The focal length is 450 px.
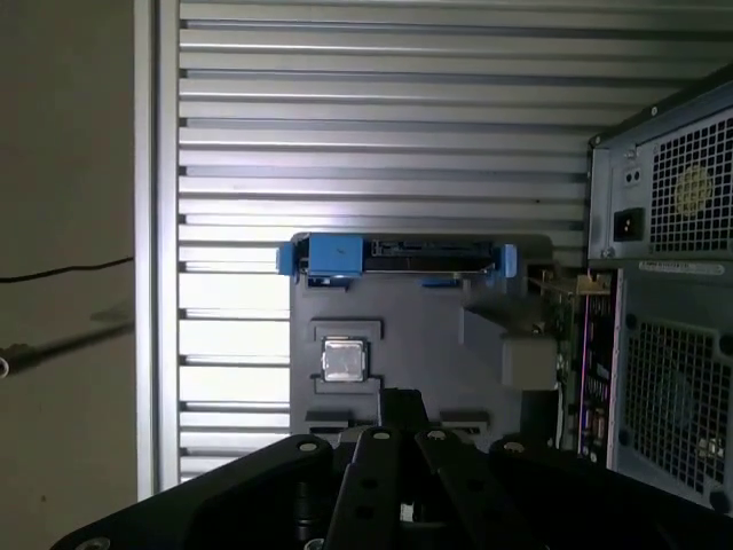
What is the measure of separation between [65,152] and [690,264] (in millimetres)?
1343

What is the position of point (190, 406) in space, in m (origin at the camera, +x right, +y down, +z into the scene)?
(-0.150, 0.107, 0.383)

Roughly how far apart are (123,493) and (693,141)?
139.6cm

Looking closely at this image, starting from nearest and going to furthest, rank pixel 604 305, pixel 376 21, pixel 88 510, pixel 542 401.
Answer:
pixel 542 401
pixel 604 305
pixel 376 21
pixel 88 510

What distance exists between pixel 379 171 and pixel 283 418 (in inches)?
8.78

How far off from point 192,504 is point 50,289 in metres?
1.323

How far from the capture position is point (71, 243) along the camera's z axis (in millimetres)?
1151

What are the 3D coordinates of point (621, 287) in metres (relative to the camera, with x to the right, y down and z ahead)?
(0.182, 0.005, 0.321)

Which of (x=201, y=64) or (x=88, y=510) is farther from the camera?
(x=88, y=510)

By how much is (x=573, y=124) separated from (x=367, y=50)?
18.2 centimetres

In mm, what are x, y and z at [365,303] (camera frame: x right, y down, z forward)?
(-1, 19, 371)

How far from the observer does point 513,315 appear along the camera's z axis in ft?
1.221

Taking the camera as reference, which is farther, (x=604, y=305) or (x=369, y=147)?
(x=369, y=147)

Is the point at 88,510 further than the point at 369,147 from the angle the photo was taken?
Yes

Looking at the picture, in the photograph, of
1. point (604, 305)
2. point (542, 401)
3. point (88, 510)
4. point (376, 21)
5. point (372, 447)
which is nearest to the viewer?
point (372, 447)

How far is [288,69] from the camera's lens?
370 mm

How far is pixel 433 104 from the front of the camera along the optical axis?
0.373 metres

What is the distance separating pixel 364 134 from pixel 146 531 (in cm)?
33.9

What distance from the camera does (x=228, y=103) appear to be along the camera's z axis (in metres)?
0.371

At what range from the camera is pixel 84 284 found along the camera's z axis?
1.155 metres

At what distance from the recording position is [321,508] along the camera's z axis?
0.368 feet

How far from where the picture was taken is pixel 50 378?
1161mm

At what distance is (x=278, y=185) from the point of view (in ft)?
1.230
